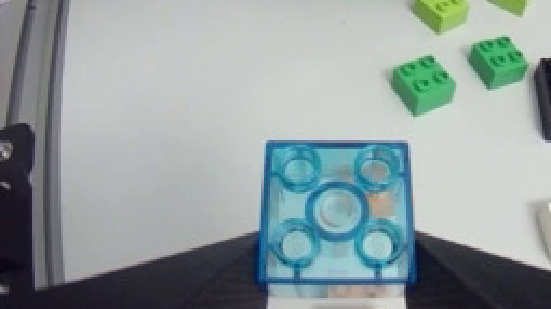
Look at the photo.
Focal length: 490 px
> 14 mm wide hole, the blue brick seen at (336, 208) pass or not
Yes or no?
no
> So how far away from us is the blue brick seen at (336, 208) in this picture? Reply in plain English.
The blue brick seen at (336, 208) has a depth from the camera of 106 mm.
